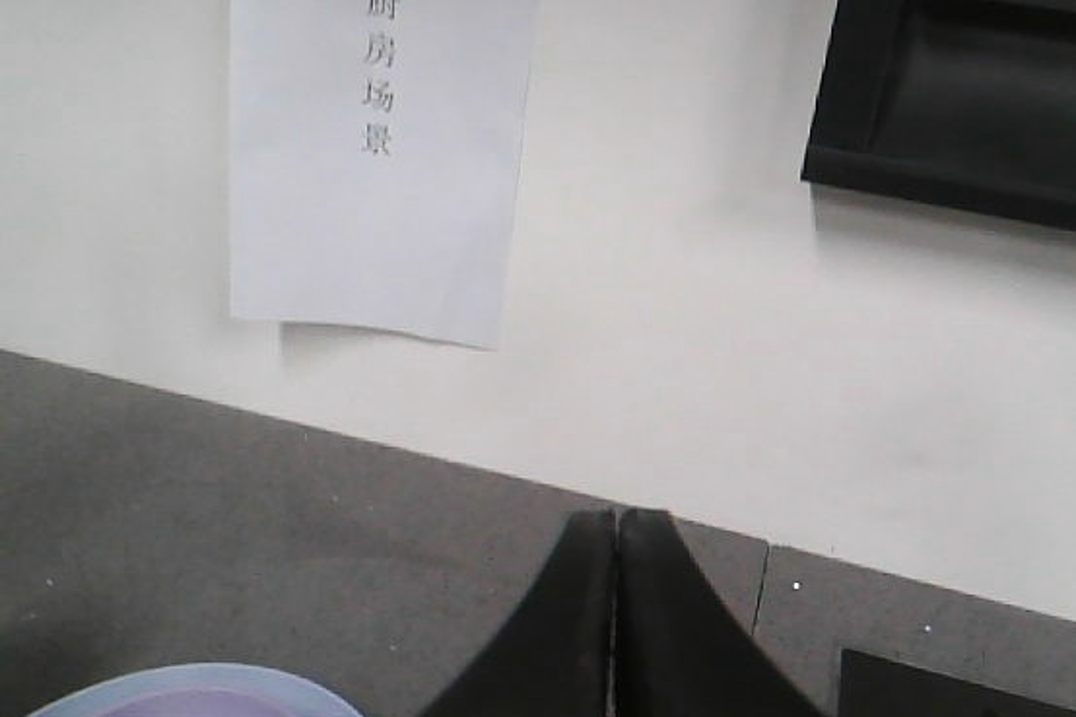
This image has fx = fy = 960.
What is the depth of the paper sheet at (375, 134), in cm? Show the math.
Real span ≈ 20.0 cm
Edges: (231, 118), (519, 150)
Span in pixels = sqrt((519 - 231)^2 + (150 - 118)^2) = 290 px
Depth = focal length * real span / span in pixels = 960 * 20.0 / 290 = 66.2 cm
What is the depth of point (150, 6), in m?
0.71
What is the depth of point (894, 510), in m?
0.72
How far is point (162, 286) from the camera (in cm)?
80.7
